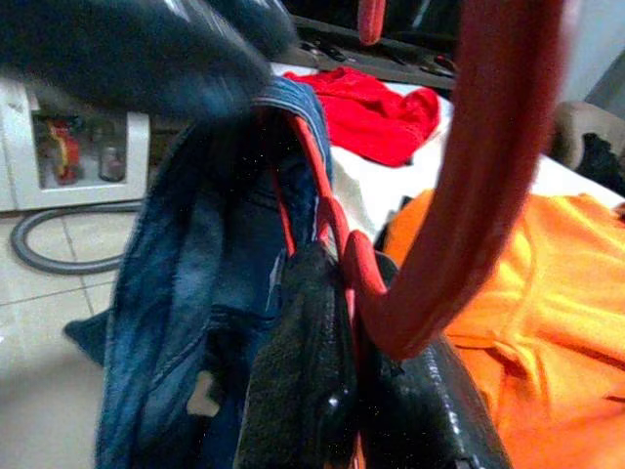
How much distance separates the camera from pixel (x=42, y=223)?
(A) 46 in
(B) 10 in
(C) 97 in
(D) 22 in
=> (A) 46 in
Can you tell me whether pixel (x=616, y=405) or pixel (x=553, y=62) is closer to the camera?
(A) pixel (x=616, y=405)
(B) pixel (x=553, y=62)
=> (B) pixel (x=553, y=62)
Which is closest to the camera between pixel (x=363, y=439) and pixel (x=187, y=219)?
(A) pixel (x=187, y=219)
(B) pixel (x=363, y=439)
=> (B) pixel (x=363, y=439)
